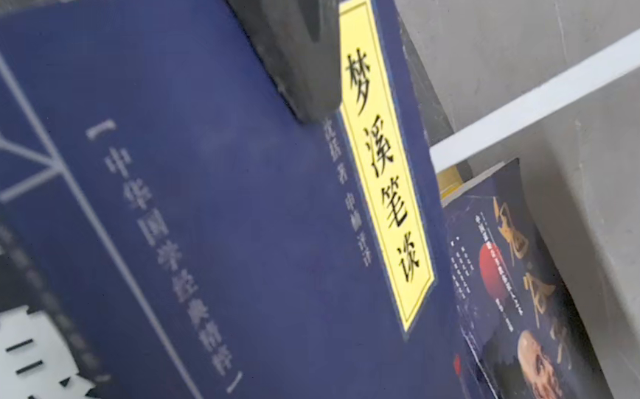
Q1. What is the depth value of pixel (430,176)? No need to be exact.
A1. 18 cm.

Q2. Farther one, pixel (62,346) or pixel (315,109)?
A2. Pixel (62,346).

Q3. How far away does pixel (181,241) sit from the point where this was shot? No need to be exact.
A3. 7 cm.

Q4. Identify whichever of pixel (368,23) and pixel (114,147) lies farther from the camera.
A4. Pixel (368,23).

